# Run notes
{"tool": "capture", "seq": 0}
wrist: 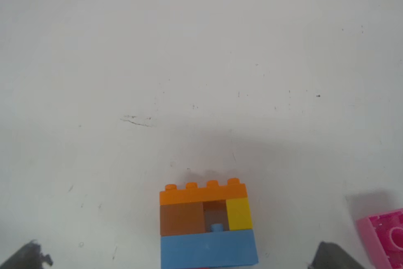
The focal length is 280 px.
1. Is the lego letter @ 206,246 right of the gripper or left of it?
Right, as far as I can tell.
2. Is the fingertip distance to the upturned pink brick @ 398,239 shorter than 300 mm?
Yes
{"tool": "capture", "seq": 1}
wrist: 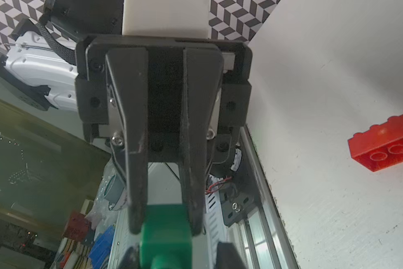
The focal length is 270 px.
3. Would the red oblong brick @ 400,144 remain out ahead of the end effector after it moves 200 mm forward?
No
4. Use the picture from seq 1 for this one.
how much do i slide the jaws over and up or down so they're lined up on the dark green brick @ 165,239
Slide 4 mm left and 17 mm up.
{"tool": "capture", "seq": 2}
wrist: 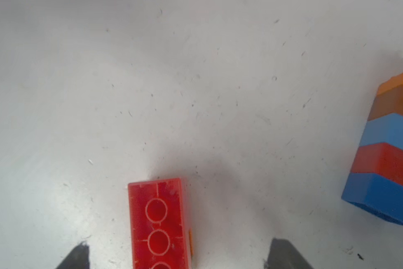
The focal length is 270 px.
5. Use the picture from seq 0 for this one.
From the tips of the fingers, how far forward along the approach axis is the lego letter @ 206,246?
Around 58 mm to go.
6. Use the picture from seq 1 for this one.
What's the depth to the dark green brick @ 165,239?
Close to 80 mm.
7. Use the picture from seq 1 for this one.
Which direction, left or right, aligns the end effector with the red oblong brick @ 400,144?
Confirmed: right.
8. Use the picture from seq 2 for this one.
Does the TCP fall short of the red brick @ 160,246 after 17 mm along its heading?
Yes
